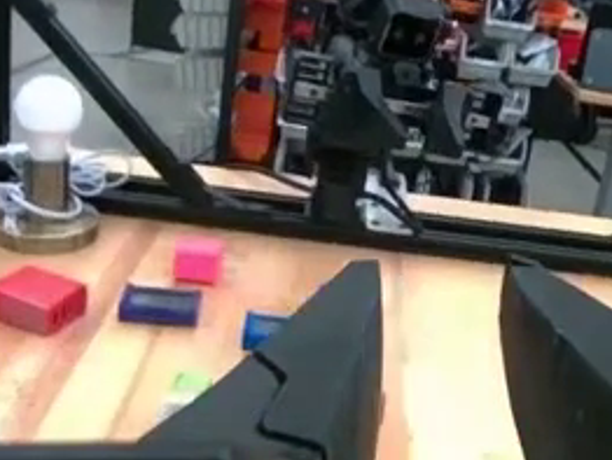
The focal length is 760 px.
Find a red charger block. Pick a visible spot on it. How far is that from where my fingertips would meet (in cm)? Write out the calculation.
Where the fingertips would meet: pixel (439, 291), depth ~ 10.9 cm
Red charger block: pixel (38, 300), depth ~ 55.5 cm
Forward = object depth - fingertip depth = 55.5 - 10.9 = 44.6 cm
Right of the fingertips ~ -25.1 cm
Down from the fingertips ~ 8.3 cm
Distance = sqrt(forward**2 + right**2 + down**2) = sqrt(44.6**2 + (-25.1)**2 + 8.3**2) = 51.8 cm
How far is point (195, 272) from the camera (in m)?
0.658
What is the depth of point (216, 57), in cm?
284.9
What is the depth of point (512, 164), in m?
2.459
